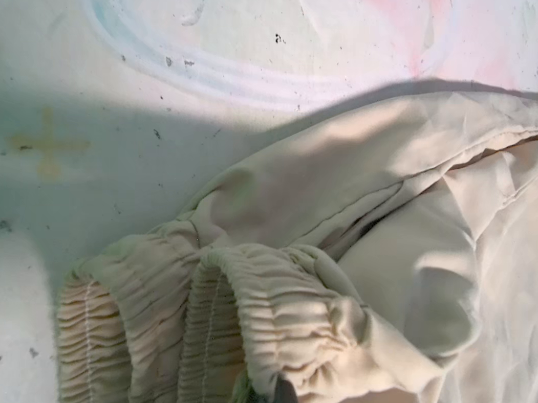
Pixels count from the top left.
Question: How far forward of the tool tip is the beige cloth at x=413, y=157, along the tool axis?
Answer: 5.7 inches

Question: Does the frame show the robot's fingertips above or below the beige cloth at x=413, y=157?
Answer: below

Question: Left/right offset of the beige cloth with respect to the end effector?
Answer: 3.7 inches to the right

